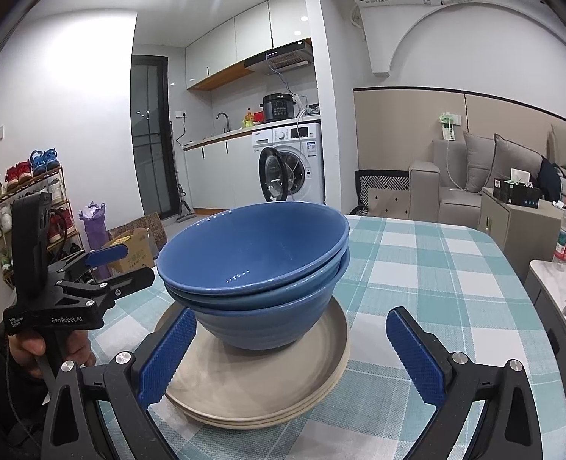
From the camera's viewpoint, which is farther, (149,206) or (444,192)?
(149,206)

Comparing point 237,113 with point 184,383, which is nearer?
point 184,383

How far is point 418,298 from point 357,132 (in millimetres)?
1999

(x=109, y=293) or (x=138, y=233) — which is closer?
(x=109, y=293)

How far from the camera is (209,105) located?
2.733 m

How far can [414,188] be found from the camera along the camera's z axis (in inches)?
45.21

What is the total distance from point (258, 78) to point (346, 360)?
2845mm

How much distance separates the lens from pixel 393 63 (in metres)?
1.521

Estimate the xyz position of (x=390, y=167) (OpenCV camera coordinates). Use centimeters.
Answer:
(95.3, -56.8, 187.3)

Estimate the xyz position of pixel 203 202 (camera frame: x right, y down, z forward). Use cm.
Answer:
(-96.0, -33.5, 268.1)

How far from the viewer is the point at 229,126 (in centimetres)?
271.7

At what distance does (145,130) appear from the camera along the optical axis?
7.004ft

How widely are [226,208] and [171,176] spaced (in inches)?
32.76

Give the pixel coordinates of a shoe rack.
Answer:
(33, 182)

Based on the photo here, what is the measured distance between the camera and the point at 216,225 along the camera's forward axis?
258 mm

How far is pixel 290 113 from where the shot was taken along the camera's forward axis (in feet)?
5.971

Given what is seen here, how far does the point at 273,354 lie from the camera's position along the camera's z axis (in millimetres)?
196

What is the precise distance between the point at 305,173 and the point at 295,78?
1240mm
